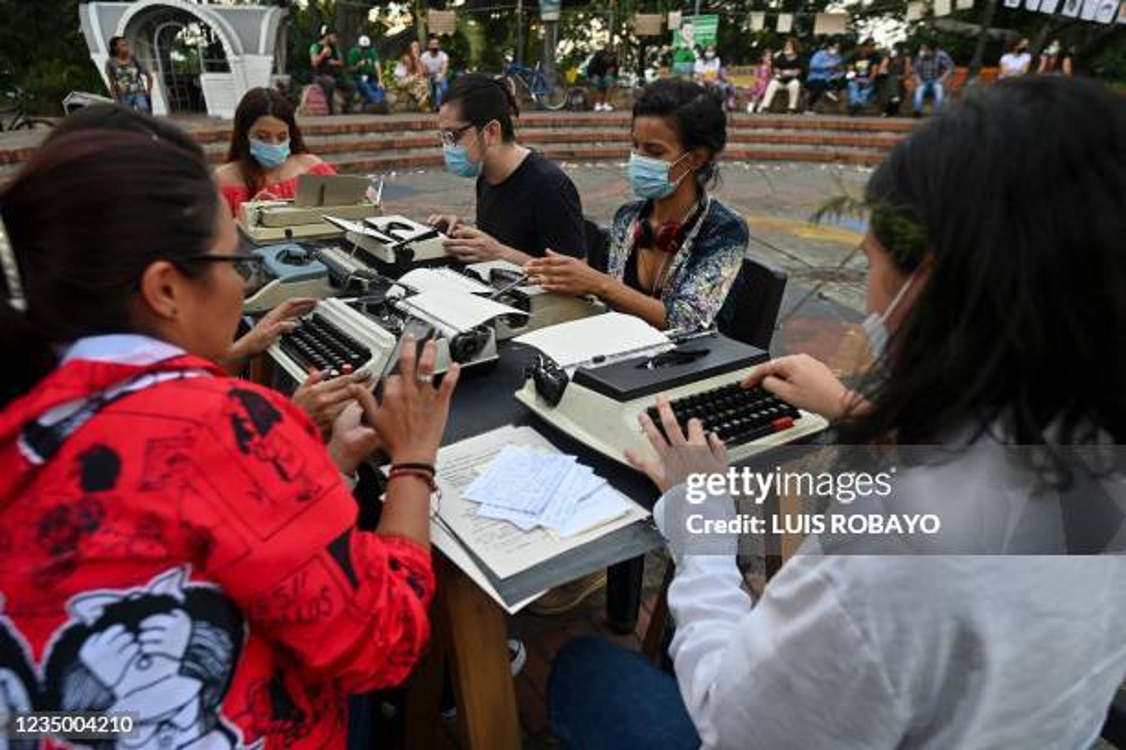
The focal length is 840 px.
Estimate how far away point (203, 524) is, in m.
0.731
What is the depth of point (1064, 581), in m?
0.725
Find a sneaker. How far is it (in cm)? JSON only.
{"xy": [569, 594], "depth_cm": 182.8}
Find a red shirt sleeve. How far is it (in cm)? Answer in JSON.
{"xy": [308, 546], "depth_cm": 78.0}
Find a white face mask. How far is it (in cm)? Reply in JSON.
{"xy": [880, 322], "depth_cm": 82.9}
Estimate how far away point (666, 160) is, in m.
1.875
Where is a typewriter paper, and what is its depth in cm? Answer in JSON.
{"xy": [503, 534], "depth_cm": 106.7}
